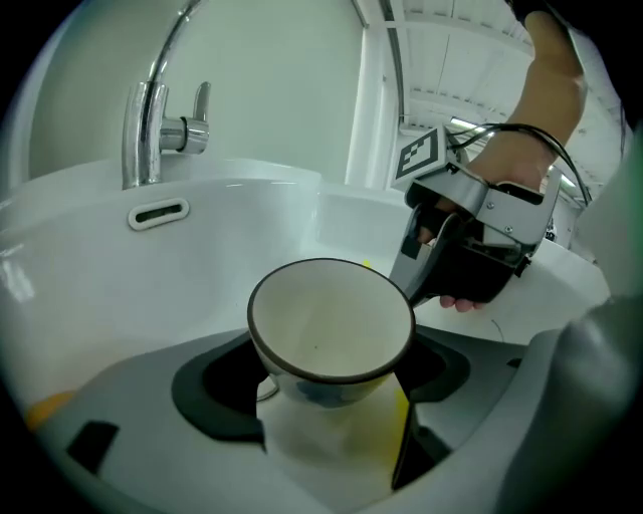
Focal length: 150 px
camera range to point column 306, row 348: 68 millimetres
point column 211, row 276 distance from lens: 137 millimetres
depth at point column 211, row 291: 135 millimetres
closer: point column 222, row 291 or point column 278, row 325: point column 278, row 325
point column 352, row 312 depth value: 85 millimetres
Euclidean point column 211, row 276–point column 352, row 312: 144 millimetres
point column 385, row 338 depth value: 73 millimetres
